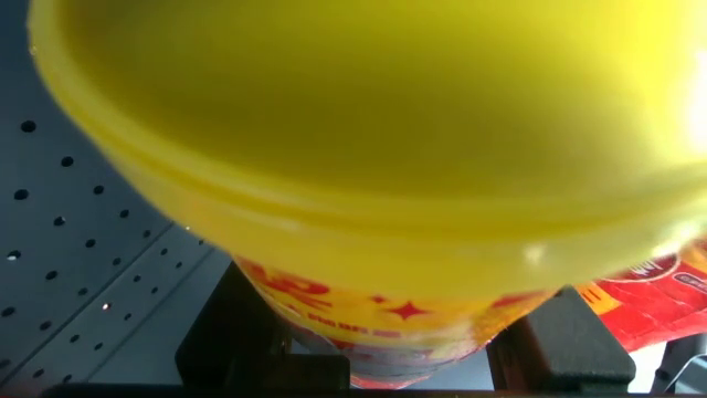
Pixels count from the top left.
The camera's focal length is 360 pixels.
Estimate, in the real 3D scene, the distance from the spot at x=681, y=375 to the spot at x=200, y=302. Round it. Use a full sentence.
The spot at x=681, y=375 and the spot at x=200, y=302 sit about 47 centimeters from each other.

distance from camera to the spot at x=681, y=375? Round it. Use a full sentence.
The spot at x=681, y=375 sits 36 centimeters from the camera.

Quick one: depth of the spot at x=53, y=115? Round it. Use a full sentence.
In camera coordinates, the spot at x=53, y=115 has a depth of 18 centimeters.

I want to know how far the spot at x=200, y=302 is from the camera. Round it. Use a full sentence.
Looking through the camera, the spot at x=200, y=302 is about 29 centimeters away.

